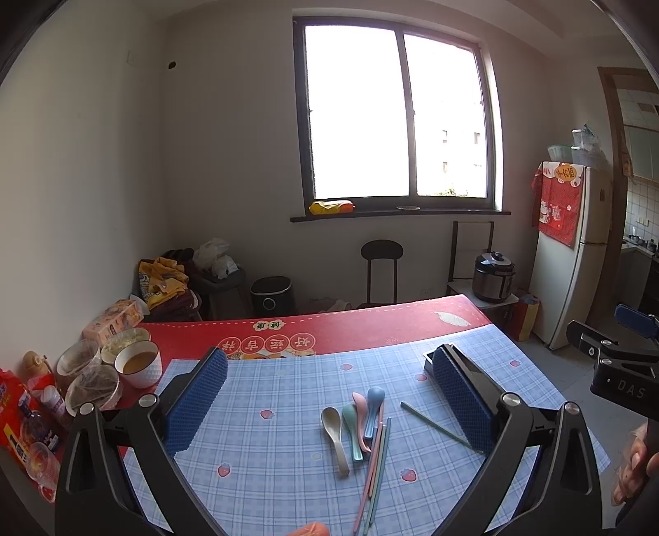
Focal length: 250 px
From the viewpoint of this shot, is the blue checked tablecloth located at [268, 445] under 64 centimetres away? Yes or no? yes
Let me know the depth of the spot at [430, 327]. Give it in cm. around 69.0 centimetres
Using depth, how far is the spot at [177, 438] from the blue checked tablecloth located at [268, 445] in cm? around 41.6 centimetres
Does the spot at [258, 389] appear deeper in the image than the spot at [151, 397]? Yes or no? yes
